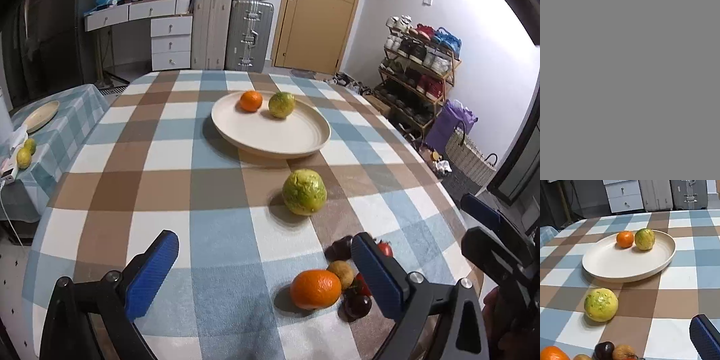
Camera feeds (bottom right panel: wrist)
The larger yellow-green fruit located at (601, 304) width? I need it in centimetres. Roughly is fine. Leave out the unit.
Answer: 5
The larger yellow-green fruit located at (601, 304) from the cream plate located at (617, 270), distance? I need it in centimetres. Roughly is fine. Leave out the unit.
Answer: 14
